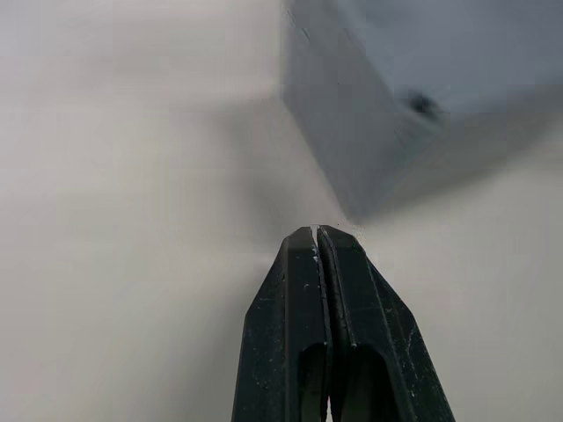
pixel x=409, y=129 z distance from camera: 7.3 cm
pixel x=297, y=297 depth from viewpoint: 6.4 cm
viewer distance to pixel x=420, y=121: 7.1 cm
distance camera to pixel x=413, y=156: 8.3 cm
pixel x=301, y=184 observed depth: 11.9 cm
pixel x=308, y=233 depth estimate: 8.4 cm
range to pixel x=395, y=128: 7.7 cm
